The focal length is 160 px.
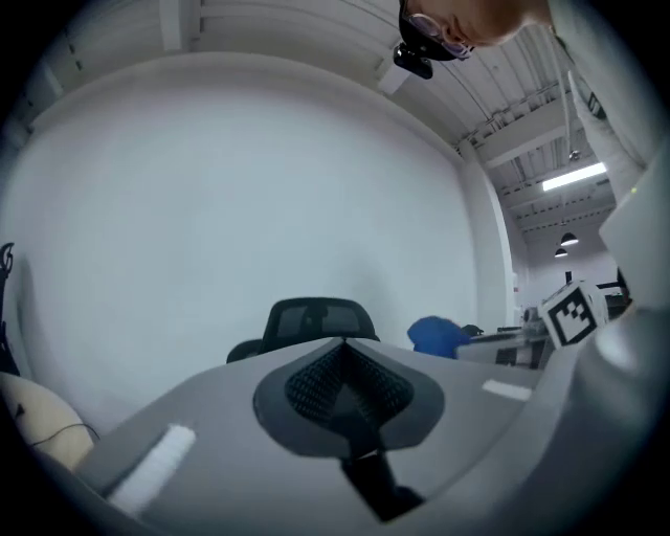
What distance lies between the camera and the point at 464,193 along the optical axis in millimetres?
1014

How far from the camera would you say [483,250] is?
36.01 inches

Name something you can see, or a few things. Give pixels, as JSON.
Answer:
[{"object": "blue cloth", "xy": [441, 336]}]
